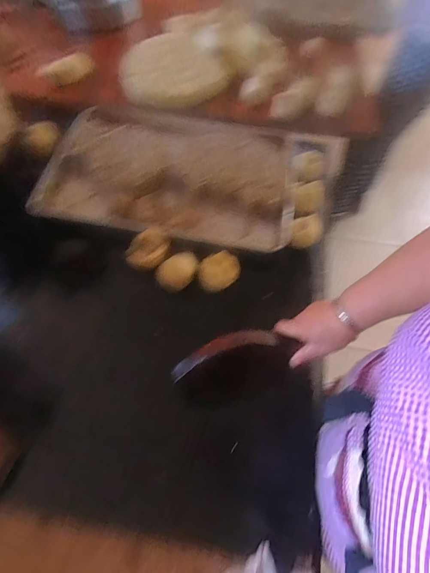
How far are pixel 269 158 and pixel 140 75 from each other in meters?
0.479

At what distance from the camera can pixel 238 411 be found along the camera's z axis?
611mm

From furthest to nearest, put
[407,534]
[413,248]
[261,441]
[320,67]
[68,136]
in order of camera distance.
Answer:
1. [320,67]
2. [68,136]
3. [261,441]
4. [413,248]
5. [407,534]

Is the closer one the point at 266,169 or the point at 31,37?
the point at 266,169

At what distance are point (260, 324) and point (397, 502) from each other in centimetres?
62.4

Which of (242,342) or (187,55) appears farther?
(187,55)

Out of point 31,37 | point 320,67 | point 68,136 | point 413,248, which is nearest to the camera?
point 413,248

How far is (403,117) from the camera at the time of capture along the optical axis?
1.181m

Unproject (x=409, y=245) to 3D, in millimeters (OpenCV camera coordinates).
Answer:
(259, -54, 416)

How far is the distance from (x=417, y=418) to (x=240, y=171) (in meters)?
0.690

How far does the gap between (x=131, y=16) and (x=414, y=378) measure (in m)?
1.468

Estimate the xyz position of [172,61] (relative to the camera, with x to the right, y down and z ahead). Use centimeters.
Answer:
(-12.5, -66.7, 92.6)

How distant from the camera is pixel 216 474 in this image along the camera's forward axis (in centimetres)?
58.2

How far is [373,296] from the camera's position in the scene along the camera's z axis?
0.430 m

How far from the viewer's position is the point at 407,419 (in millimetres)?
230

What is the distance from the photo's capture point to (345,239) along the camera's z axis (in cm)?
172.2

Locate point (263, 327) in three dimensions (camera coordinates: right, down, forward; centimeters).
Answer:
(13.0, 10.8, 83.8)

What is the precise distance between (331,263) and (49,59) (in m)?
1.442

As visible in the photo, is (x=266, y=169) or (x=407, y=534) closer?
(x=407, y=534)

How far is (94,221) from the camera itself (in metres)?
0.727

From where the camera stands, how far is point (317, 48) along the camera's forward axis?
107.7cm

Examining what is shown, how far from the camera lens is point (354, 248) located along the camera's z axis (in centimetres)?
170.5

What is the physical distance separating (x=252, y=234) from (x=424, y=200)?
1793 mm
